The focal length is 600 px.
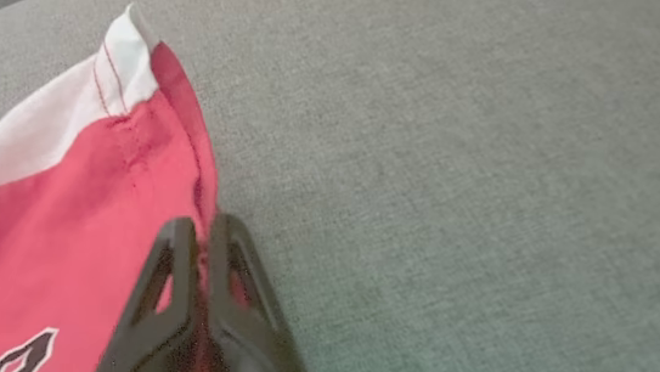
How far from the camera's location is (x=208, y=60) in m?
0.257

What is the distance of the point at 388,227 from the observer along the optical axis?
7.65 inches

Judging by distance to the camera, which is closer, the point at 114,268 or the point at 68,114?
the point at 114,268

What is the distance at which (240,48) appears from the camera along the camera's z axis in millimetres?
260

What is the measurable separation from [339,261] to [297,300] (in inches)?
0.72

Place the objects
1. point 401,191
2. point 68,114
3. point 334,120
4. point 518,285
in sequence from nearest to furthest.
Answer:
1. point 68,114
2. point 518,285
3. point 401,191
4. point 334,120

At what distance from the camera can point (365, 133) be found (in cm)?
22.1

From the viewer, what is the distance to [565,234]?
7.49 inches

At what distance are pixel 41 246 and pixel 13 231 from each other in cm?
1.3

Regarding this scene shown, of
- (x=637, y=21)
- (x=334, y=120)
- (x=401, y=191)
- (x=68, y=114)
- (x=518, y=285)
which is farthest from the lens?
(x=637, y=21)

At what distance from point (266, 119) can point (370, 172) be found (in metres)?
0.046

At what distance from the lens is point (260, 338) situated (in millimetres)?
75

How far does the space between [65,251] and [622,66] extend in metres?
0.202

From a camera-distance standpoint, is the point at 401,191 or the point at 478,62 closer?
the point at 401,191

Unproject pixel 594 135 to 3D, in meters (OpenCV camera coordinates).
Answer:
(0.083, -0.016, 0.214)

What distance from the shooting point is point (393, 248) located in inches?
7.46

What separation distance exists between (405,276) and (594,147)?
7.7 centimetres

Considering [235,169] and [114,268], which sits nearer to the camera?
[114,268]

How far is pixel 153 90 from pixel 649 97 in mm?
166

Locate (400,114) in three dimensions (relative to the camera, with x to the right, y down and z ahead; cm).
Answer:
(2.4, -2.6, 22.6)

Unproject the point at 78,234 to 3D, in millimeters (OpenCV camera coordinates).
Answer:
(-61, 12, 137)

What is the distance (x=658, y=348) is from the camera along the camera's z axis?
0.550ft

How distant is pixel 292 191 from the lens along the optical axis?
20.6 cm
